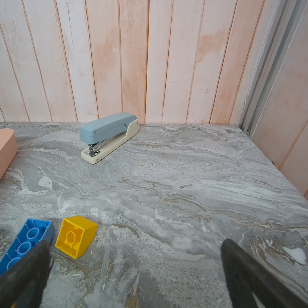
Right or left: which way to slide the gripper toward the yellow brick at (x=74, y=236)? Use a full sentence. To line up with the yellow brick at (x=74, y=236), the gripper must shift left.
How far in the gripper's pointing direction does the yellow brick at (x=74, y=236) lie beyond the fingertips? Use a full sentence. Measured along the approach axis, the fingertips are short of the yellow brick at (x=74, y=236) by 2.9 inches.
